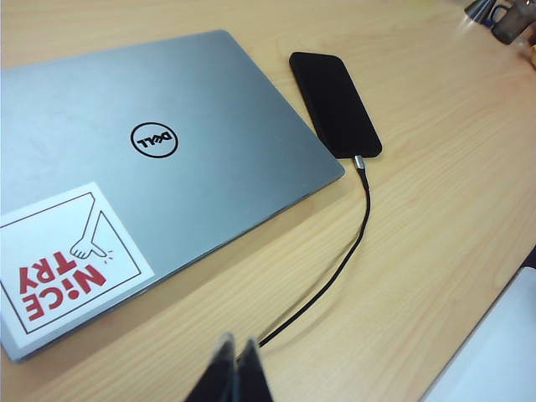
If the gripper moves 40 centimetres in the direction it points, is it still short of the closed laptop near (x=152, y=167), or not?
No.
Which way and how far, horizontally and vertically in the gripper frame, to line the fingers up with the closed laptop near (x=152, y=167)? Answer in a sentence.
To center the closed laptop near (x=152, y=167) on the tool axis, the gripper moves 10 centimetres to the left and 5 centimetres down.
